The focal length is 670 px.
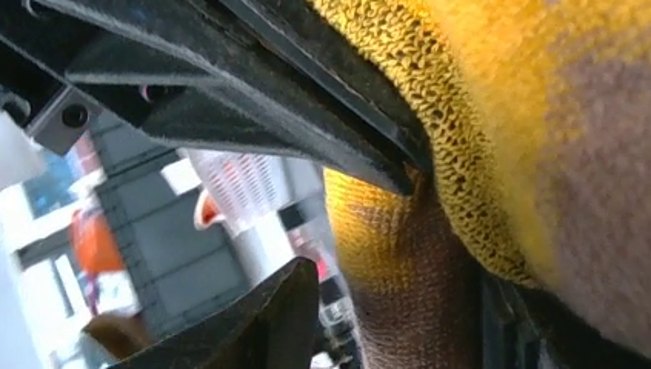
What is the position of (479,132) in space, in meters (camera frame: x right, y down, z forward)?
(0.024, -0.008, 0.101)

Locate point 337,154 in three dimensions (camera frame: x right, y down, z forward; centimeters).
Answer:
(0.3, -0.5, 11.7)

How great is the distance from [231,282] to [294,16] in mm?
2468

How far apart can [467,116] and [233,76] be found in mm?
38

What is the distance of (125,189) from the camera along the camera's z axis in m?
2.603

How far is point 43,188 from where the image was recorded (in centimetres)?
305.4

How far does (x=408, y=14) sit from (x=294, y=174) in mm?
639

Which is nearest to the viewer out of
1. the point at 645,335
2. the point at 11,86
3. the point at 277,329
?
the point at 645,335

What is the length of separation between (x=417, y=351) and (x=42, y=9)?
0.103 metres

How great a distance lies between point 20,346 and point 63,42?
313.4cm

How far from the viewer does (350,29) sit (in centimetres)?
10.9

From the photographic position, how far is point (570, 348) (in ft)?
0.278

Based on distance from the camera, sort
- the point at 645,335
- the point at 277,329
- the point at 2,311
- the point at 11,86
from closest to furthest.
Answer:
the point at 645,335 < the point at 277,329 < the point at 11,86 < the point at 2,311

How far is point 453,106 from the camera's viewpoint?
104mm

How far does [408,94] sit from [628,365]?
0.054 meters

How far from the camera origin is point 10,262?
3.032 metres

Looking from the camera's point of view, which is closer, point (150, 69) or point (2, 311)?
point (150, 69)

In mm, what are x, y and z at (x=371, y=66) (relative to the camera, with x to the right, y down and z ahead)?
(8, -19, 111)

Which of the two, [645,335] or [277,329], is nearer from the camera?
[645,335]

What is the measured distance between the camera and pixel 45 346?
2.972 metres

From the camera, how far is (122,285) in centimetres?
268.2

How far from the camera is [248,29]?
117mm
